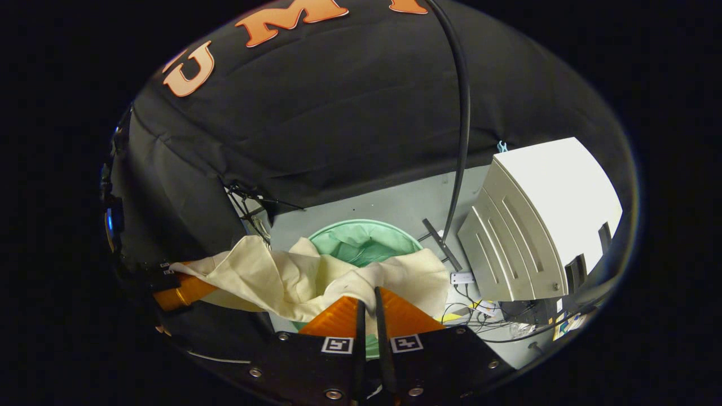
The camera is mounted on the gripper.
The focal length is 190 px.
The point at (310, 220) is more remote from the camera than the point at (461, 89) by 95 centimeters.
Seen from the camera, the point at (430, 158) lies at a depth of 91 centimeters.
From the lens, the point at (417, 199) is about 100 centimeters away.
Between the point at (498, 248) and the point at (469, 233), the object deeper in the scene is the point at (469, 233).
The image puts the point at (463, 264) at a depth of 77 centimeters.
